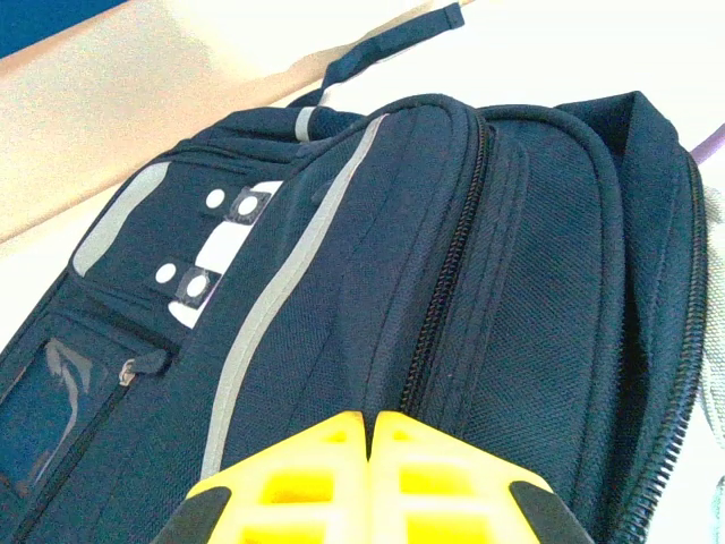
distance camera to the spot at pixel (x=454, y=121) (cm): 14.6
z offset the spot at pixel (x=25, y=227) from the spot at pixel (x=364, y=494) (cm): 36.3
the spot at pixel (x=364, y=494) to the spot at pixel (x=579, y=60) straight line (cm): 48.1
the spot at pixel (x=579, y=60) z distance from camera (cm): 42.8
